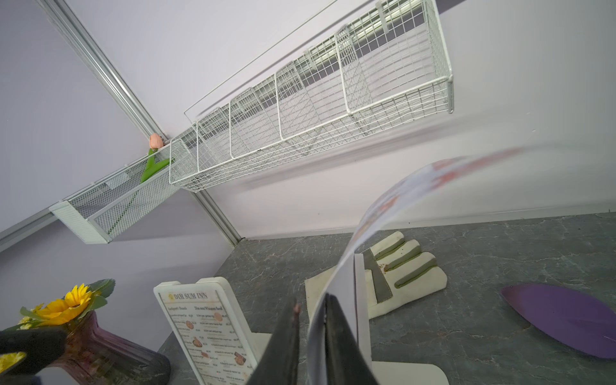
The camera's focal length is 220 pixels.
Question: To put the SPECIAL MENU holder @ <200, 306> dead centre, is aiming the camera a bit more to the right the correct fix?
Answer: no

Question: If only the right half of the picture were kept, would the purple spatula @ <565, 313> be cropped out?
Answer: no

